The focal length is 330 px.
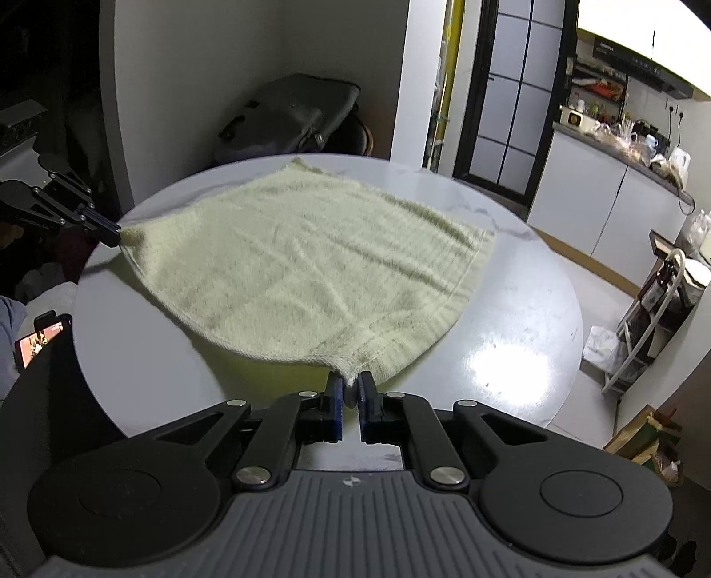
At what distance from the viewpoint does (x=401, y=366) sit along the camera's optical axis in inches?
8.03

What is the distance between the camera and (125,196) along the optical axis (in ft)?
2.694

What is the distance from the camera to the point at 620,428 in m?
0.842

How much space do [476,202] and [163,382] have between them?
1.487ft

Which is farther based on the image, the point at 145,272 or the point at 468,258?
the point at 468,258

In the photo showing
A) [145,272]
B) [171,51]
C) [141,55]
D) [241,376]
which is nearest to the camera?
[241,376]

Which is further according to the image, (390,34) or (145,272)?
(390,34)

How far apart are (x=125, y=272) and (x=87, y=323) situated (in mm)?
71

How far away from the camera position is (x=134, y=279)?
0.861ft

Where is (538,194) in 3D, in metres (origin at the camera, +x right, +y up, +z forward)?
(1.129, 0.657, 1.697)

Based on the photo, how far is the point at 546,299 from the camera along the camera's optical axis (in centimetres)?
29.5

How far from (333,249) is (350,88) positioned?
2.266 ft

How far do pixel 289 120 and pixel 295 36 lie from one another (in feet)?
1.324

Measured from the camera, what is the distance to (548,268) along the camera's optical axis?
339 mm

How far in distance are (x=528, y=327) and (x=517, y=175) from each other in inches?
96.20

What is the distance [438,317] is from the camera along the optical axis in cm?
25.2

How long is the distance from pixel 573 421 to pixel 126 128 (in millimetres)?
1702

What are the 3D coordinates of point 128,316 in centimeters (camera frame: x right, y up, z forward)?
(-18.4, -1.2, 22.7)

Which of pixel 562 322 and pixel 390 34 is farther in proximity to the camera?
pixel 390 34

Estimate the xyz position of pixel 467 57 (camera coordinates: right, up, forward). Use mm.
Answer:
(853, 1809, 1827)

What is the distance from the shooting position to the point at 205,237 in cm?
31.0

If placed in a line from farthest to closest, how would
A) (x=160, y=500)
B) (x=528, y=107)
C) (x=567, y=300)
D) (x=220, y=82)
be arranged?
(x=528, y=107)
(x=220, y=82)
(x=567, y=300)
(x=160, y=500)

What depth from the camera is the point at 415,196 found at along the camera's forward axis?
17.41 inches
